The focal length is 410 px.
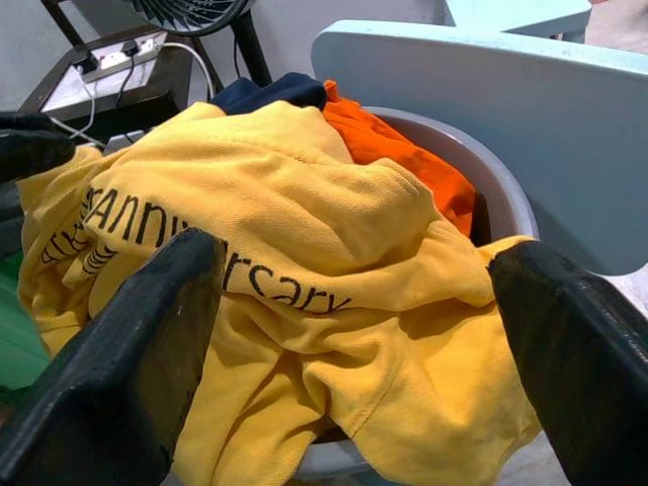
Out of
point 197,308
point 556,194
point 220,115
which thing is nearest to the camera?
point 197,308

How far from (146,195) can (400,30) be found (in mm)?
280

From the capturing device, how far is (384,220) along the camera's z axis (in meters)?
0.224

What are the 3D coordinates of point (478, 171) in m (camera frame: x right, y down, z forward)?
(0.126, -0.055, 0.334)

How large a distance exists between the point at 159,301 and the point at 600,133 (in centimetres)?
34.1

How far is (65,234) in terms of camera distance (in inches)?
9.98

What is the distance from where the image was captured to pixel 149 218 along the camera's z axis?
0.217m

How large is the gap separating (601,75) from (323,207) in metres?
0.223

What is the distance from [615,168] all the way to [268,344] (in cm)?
28.9

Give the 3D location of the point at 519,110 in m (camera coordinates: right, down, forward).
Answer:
(0.159, -0.104, 0.331)

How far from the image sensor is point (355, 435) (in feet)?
0.699

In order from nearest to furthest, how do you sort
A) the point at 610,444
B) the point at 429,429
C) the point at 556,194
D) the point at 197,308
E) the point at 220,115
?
the point at 610,444
the point at 197,308
the point at 429,429
the point at 220,115
the point at 556,194

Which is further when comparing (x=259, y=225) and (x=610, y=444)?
(x=259, y=225)

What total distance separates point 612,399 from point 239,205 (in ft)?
0.591

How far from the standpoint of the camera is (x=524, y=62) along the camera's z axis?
307 mm

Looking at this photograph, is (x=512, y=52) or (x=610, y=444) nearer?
(x=610, y=444)

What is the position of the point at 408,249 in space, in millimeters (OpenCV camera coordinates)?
(49, 6, 239)

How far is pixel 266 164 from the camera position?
227 millimetres

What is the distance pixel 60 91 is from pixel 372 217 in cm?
107.1

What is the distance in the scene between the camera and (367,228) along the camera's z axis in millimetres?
221

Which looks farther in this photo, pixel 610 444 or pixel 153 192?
pixel 153 192

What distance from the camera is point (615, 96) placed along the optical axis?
28.3 cm

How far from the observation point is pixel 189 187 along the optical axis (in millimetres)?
221
